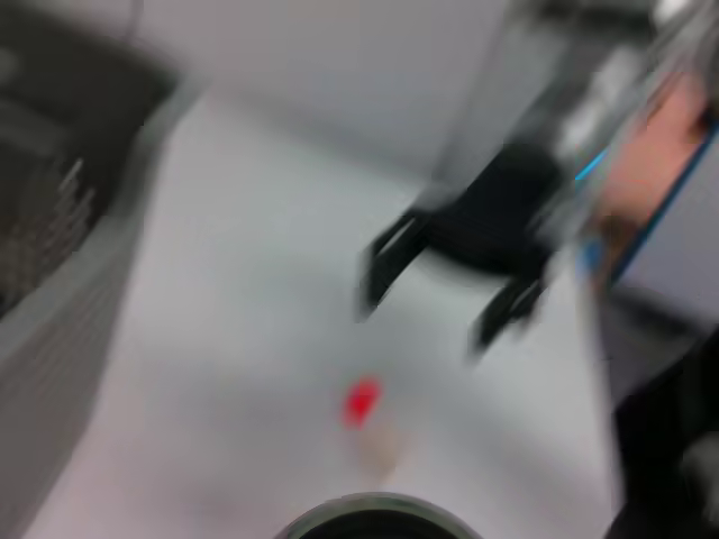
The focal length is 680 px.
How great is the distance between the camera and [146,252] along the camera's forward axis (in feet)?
1.695

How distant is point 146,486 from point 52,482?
52 mm

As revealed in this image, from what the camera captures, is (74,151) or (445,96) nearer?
(74,151)

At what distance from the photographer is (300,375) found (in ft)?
1.535

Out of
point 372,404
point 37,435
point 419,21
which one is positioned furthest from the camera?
point 419,21

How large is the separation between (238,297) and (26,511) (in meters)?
0.234

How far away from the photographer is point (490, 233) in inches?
15.59

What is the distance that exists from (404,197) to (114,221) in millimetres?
502

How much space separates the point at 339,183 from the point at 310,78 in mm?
172

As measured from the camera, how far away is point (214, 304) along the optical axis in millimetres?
495

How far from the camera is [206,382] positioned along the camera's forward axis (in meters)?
0.435

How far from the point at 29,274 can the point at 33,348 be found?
0.627 feet

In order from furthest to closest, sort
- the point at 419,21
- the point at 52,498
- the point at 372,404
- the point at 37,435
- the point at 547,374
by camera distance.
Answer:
the point at 419,21
the point at 547,374
the point at 372,404
the point at 52,498
the point at 37,435

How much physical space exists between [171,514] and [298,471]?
0.258 ft

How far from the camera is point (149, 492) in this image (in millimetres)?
363

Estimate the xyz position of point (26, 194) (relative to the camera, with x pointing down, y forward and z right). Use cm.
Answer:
(-4.3, 37.7, -17.8)

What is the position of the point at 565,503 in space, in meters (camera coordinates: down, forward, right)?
(0.152, 0.456, 0.141)

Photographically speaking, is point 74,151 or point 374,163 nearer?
point 74,151

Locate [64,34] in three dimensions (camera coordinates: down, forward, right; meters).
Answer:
(-0.114, 0.329, -0.137)

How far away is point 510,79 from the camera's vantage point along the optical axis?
0.780 metres

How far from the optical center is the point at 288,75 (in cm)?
80.8

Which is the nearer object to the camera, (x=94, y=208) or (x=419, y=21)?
(x=94, y=208)

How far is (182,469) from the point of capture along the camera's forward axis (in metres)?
0.380
